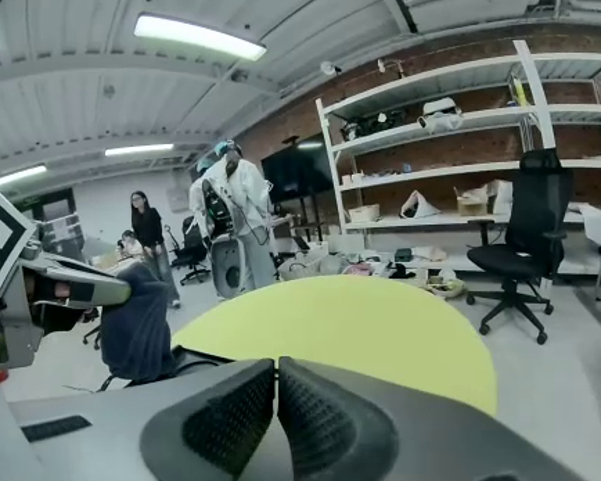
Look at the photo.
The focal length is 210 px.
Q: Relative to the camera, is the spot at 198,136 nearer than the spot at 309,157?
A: Nope.
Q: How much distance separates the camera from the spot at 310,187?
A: 2.87 m.
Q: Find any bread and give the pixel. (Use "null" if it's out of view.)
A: null
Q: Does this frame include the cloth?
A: Yep.
